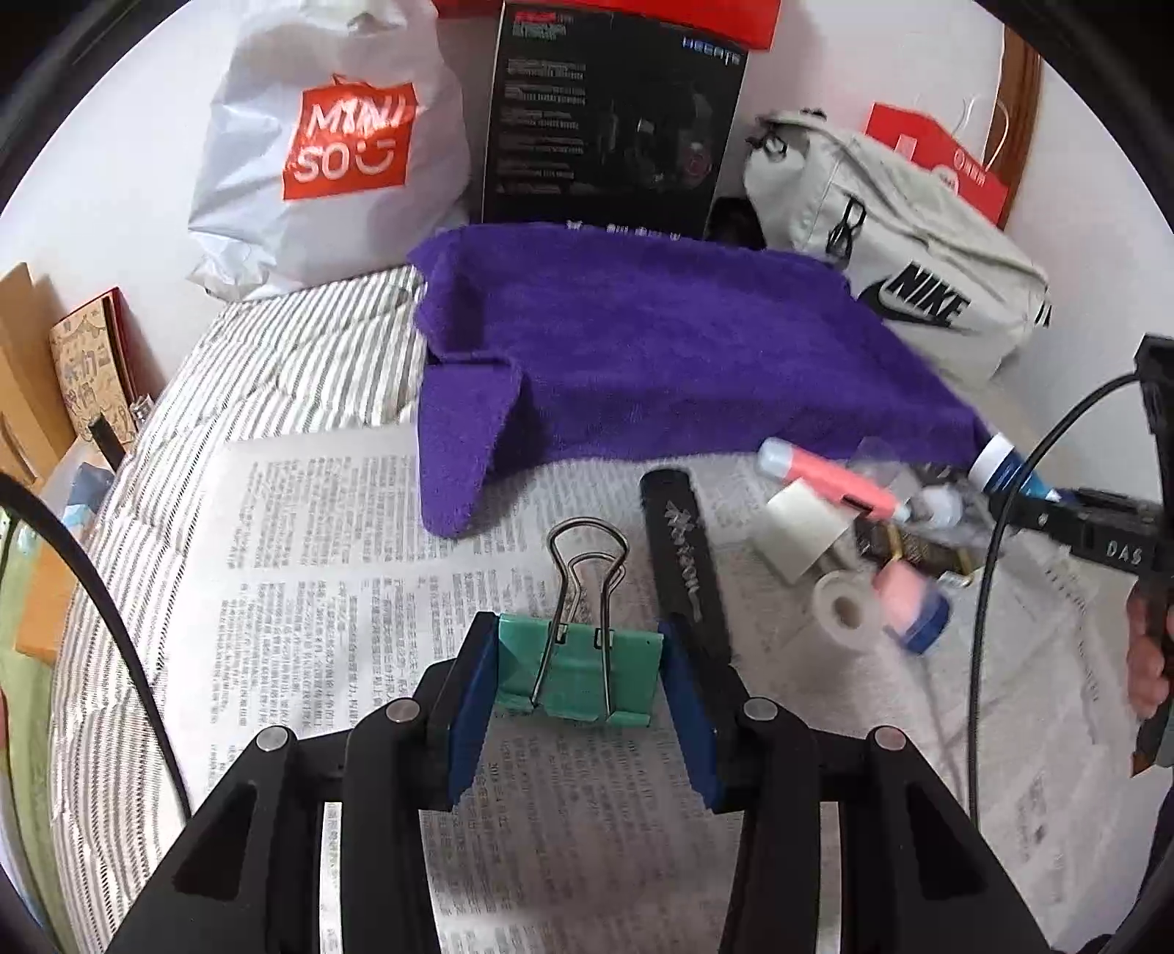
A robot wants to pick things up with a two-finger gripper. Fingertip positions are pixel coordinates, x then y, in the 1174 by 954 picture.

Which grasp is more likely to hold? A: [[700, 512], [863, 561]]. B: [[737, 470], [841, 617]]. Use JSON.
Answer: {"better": "A", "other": "blocked"}

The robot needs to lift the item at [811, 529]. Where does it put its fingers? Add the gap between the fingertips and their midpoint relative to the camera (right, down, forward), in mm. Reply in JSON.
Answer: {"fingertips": [[712, 498], [858, 577]], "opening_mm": 71, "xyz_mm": [84, 12, 165]}

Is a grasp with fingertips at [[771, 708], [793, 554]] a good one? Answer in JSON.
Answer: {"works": false, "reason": "blocked"}

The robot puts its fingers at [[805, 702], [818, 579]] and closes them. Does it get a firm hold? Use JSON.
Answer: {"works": true}

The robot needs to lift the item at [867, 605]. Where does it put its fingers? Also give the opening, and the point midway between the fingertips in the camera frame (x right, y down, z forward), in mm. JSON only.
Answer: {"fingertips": [[803, 719], [824, 568]], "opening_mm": 63, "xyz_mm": [83, 44, 137]}

